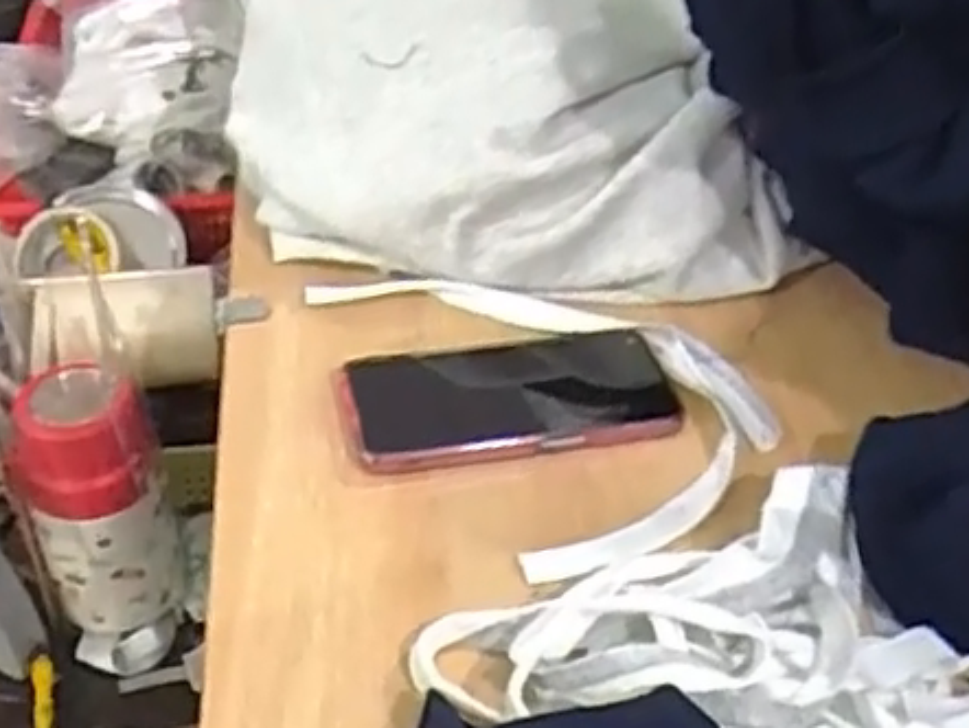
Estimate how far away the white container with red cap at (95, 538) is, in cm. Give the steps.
Opposite edges: (51, 367), (155, 666)
Real size ~ 22.6 cm
Size in the image = sqrt((155 - 51)**2 + (666 - 367)**2) = 317 px
Focal length ~ 1270 px
Distance = focal length * real size / size in the image = 1270 * 22.6 / 317 = 90.5 cm
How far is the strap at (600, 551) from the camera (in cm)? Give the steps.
Opposite edges: (306, 289), (779, 438)
Real size ~ 25.5 cm
Size in the image = sqrt((779 - 306)**2 + (438 - 289)**2) = 496 px
Distance = focal length * real size / size in the image = 1270 * 25.5 / 496 = 65.3 cm
